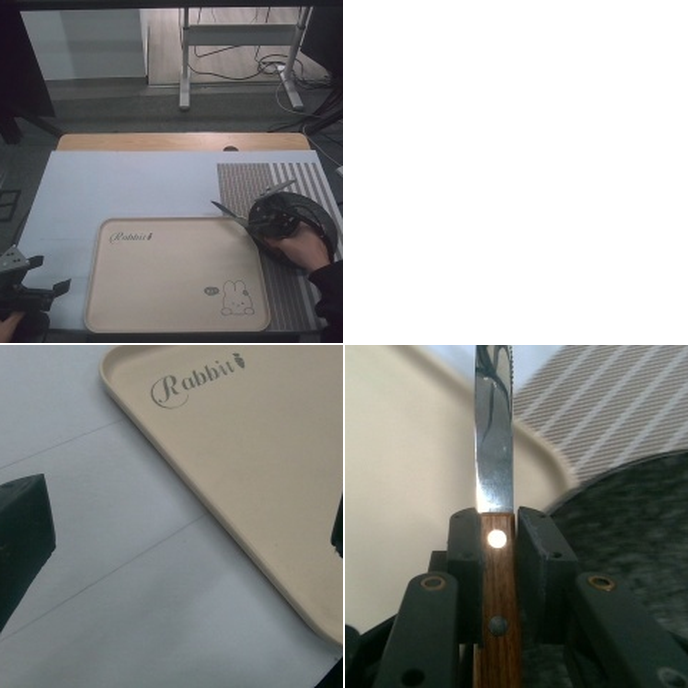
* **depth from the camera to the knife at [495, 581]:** 8.5 cm.
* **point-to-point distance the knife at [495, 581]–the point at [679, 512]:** 8.9 cm.
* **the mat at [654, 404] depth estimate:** 16.9 cm.
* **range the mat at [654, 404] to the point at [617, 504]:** 7.0 cm.
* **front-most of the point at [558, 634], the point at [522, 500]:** The point at [558, 634].
